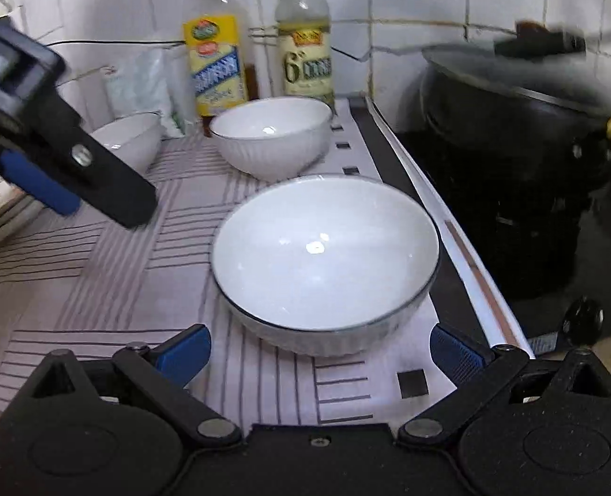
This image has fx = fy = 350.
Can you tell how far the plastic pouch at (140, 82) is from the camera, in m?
approximately 0.396 metres
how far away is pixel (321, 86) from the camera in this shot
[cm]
approximately 38.2 centimetres
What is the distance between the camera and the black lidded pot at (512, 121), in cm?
approximately 24.4 centimetres
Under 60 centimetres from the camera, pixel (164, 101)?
yes
